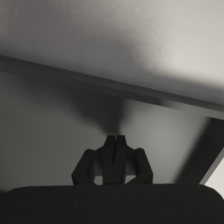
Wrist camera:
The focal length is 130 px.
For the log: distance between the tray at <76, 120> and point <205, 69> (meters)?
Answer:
~0.138 meters
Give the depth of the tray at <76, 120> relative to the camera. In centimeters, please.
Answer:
~15.0 centimeters
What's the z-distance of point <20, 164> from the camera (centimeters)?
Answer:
~18.9 centimeters
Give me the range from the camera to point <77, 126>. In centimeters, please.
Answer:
~15.3 centimeters
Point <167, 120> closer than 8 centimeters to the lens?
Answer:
nope
